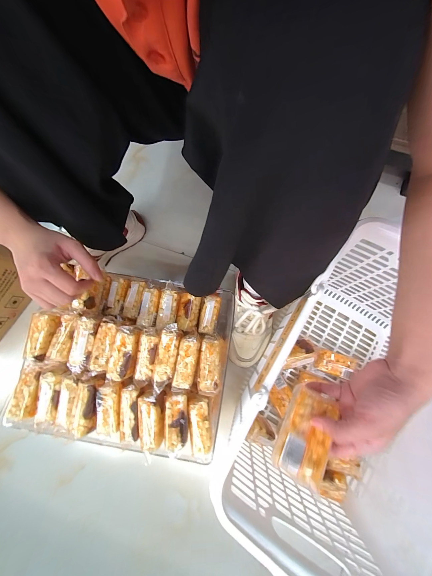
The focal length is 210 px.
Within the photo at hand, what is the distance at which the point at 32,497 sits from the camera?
51.3 centimetres

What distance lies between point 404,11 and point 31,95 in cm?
26.7

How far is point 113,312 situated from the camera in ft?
1.35

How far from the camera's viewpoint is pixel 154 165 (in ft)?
1.86

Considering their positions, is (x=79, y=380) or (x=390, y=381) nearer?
(x=390, y=381)

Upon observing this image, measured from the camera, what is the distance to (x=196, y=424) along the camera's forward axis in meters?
0.34

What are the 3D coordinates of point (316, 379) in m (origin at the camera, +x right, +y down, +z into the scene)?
(0.214, 0.196, 0.450)

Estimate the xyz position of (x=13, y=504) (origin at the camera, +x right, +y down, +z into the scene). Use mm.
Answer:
(-460, 494, 482)

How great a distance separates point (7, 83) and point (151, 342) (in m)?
0.32

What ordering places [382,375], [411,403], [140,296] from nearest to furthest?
[411,403], [382,375], [140,296]

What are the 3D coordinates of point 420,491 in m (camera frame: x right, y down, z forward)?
(0.298, 0.297, 0.307)

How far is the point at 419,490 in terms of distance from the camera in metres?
0.31

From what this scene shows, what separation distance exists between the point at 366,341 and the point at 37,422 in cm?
64.8

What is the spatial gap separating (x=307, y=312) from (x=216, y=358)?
0.16 meters

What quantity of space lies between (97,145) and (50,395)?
37.5cm

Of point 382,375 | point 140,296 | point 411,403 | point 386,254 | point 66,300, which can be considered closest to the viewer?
point 411,403

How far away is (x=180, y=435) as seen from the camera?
32.4 cm

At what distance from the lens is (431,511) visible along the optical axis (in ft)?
0.94

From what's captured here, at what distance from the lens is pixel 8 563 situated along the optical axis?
0.46 meters

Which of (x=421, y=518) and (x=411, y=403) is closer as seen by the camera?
(x=411, y=403)

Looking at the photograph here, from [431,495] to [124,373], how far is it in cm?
47.4

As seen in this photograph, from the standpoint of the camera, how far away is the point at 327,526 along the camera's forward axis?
1.027 ft

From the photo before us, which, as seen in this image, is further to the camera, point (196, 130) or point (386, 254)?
point (386, 254)
